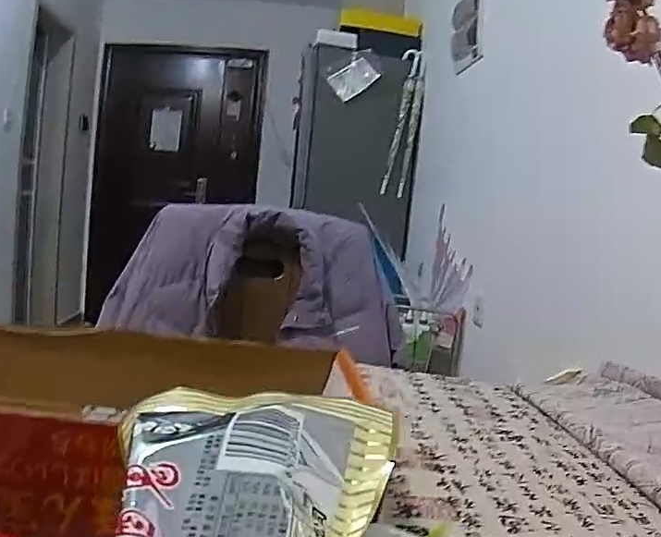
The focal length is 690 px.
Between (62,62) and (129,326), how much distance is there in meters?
3.31

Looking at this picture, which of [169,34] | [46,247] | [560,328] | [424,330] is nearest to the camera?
[560,328]

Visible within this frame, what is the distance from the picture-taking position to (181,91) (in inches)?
188.31

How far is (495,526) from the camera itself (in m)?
0.39

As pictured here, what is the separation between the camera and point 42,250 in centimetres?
392.2

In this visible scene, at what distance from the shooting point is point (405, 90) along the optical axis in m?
3.20

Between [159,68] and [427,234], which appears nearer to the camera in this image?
[427,234]

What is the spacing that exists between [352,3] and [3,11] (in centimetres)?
192.5

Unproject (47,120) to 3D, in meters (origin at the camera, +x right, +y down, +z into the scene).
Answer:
(-1.644, -0.973, 3.892)

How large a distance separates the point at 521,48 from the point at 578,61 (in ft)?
1.35

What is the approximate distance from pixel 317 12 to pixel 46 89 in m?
1.97

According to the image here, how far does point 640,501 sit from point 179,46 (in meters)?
4.79

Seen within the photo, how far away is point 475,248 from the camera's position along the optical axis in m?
2.19

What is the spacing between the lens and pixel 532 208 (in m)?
1.74

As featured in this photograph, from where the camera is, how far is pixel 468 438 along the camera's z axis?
0.57 metres

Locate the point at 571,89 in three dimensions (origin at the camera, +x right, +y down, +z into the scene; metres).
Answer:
(0.573, -0.449, 1.535)

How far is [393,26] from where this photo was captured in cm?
331.4

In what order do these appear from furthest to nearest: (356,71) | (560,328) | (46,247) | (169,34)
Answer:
(169,34) → (46,247) → (356,71) → (560,328)

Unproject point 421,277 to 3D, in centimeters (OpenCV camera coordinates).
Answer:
(37.6, 2.9, 286.9)

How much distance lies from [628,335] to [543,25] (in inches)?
36.78

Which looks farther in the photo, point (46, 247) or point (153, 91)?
point (153, 91)

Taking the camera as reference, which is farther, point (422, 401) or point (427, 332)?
point (427, 332)

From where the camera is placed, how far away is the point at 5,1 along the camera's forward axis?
2898 mm
